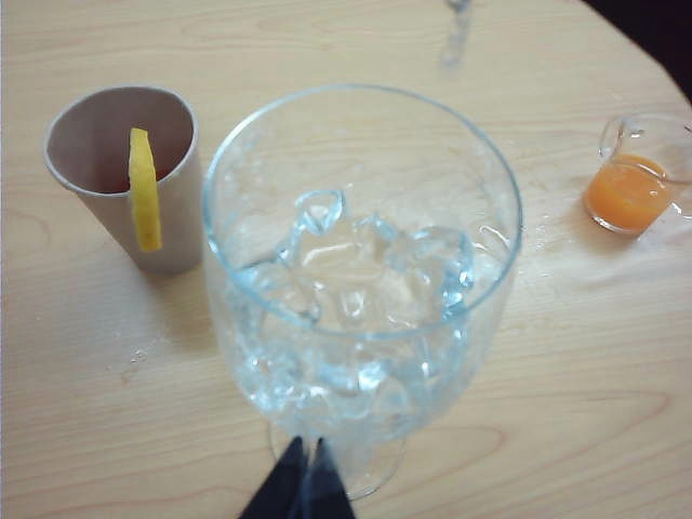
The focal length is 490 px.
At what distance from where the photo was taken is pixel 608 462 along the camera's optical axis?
26.6 cm

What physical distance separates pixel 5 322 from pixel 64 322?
0.034 meters

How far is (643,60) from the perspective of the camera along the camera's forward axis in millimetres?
451

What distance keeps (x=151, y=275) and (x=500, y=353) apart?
22.0 cm

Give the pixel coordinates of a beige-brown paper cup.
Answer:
(118, 185)

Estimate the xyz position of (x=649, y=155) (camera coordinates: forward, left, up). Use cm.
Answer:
(33.3, -19.9, 7.1)

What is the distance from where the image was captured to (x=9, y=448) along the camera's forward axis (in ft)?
0.833

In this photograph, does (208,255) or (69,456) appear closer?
(69,456)

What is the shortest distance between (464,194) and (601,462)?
189 mm

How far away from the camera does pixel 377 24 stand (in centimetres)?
45.7

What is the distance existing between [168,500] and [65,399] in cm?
8.1

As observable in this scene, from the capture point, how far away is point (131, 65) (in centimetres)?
40.9

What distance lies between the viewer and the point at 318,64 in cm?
42.4

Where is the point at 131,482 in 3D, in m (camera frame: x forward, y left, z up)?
(0.249, 0.113, -0.112)

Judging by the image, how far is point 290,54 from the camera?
1.403 feet

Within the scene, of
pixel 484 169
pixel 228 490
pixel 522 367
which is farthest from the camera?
pixel 484 169

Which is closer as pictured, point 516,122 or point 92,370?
point 92,370

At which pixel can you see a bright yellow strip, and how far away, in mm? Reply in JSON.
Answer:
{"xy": [143, 189], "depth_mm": 200}

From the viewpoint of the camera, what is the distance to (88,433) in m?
0.260
